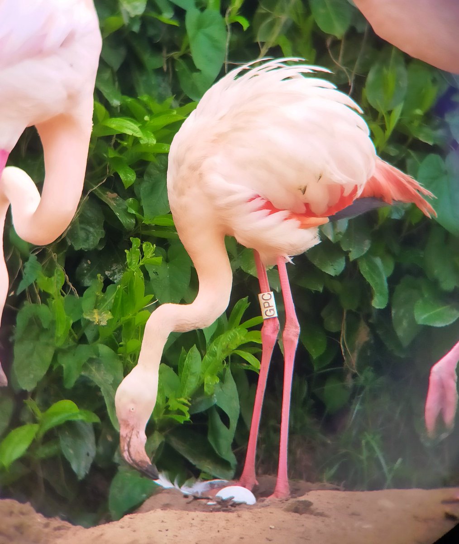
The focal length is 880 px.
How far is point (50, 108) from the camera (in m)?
1.592
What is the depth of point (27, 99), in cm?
157.3
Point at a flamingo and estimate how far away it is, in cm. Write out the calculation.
Pixel: (258, 202)
Edge pixels: (151, 476), (314, 68)
Size in the image = sqrt((314 - 151)^2 + (476 - 68)^2) = 439 px
Physical size: about 84.1 cm
Distance = focal length * physical size / size in the image = 880 * 84.1 / 439 = 168.6 cm
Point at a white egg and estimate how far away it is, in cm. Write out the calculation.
Pixel: (236, 494)
Edge pixels: (219, 491), (255, 498)
Size in the image = sqrt((255 - 219)^2 + (498 - 491)^2) = 37 px
Physical size: about 7.1 cm
Distance = focal length * physical size / size in the image = 880 * 7.1 / 37 = 168.9 cm
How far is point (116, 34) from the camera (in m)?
1.631
